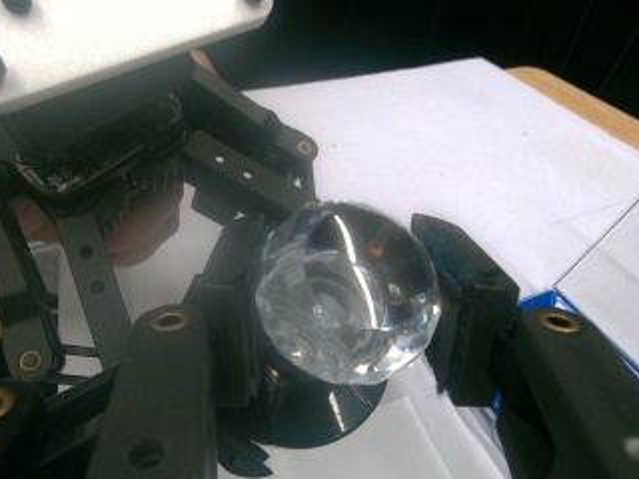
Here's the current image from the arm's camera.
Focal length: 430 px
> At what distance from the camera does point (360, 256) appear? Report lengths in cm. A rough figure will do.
8 cm
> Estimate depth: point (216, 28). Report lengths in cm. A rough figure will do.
9 cm
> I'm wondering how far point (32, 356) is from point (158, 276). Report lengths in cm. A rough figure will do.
16 cm
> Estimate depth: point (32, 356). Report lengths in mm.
105 mm
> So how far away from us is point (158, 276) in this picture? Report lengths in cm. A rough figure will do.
27 cm
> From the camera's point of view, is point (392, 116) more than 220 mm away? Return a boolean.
true
